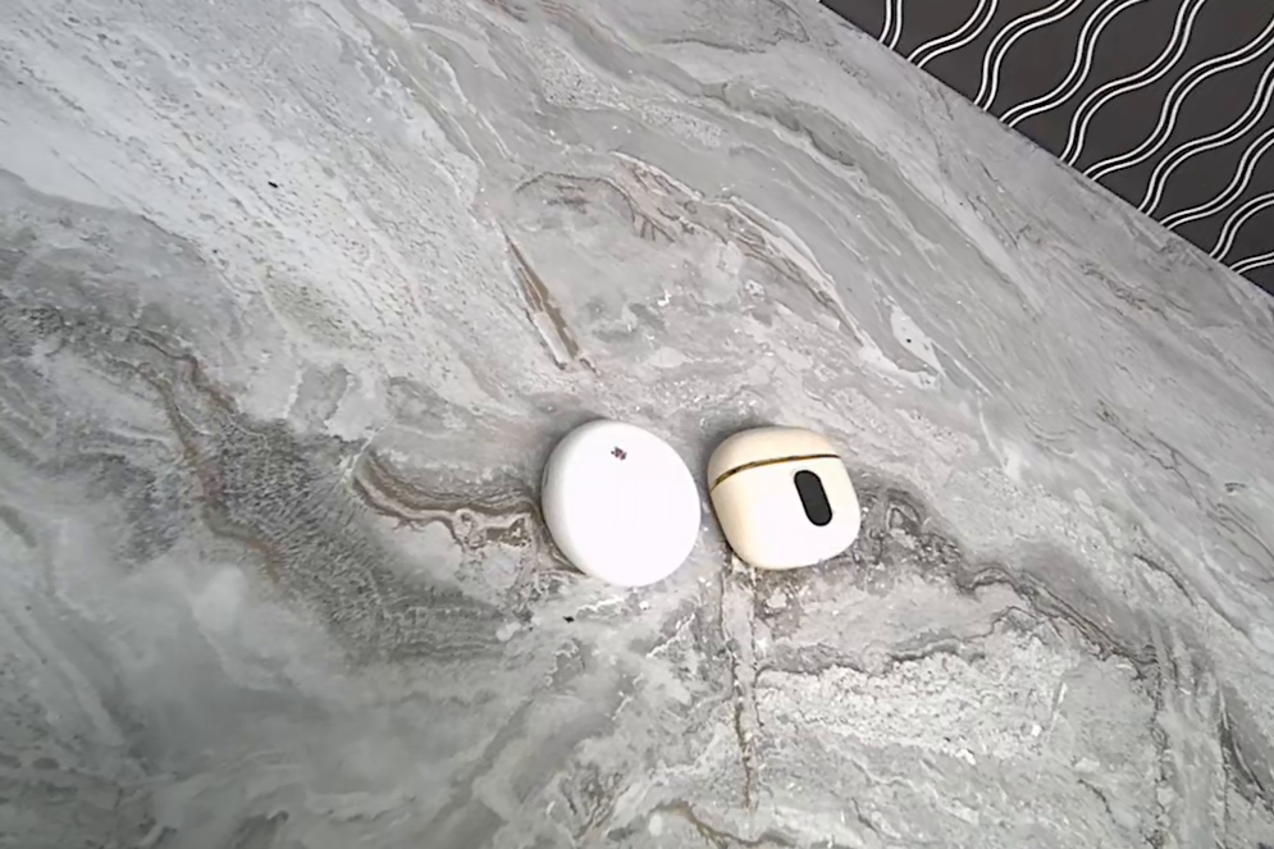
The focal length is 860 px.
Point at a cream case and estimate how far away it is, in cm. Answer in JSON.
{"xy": [782, 496], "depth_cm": 27.6}
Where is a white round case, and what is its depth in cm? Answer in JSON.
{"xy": [620, 502], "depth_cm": 24.9}
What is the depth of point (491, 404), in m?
0.266
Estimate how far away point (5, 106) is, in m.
0.232
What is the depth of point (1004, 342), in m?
0.433
